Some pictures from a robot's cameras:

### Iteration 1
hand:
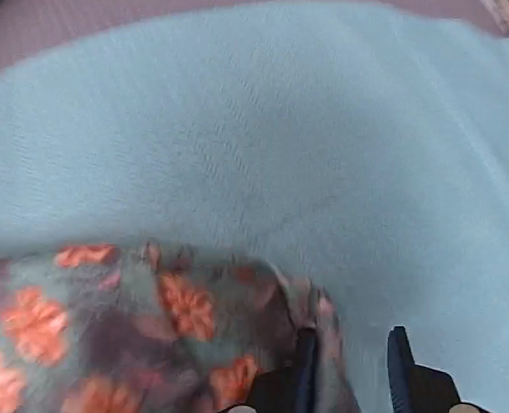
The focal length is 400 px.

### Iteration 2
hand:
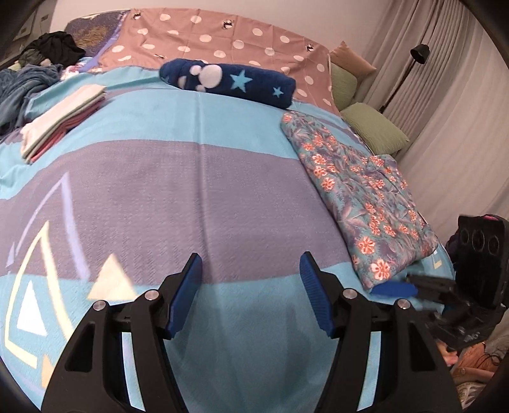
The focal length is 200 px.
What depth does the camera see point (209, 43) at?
Estimated at 0.792 metres.
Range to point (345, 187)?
Maybe 0.224 metres.
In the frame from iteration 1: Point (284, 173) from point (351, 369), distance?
It comes to 0.069 metres.
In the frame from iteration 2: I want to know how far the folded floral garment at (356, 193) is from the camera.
About 0.229 metres from the camera.
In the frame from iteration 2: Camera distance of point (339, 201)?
Around 0.211 metres.
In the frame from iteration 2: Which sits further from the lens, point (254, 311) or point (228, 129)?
That would be point (228, 129).
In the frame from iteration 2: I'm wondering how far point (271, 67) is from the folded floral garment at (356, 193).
About 1.048 metres apart.
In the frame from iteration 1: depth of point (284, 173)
Roughly 0.135 metres from the viewpoint.
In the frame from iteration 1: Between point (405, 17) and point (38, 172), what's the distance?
About 0.214 metres apart.
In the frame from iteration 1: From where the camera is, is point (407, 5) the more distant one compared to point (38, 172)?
yes
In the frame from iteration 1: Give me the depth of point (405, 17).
Looks like 0.213 metres.
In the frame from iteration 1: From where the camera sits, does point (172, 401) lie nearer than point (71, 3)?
yes
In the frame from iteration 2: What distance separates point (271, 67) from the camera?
About 0.921 metres from the camera.
